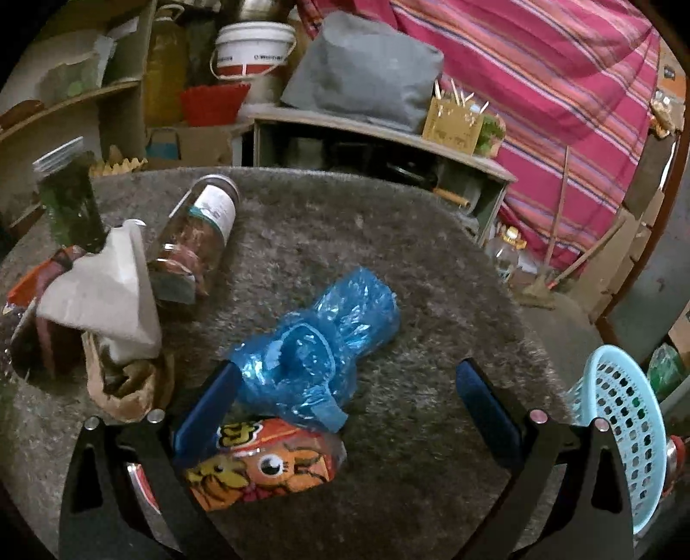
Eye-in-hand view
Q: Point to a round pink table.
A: Not visible
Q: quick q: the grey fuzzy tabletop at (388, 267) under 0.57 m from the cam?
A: Yep
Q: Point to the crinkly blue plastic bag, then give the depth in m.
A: (319, 345), 0.12 m
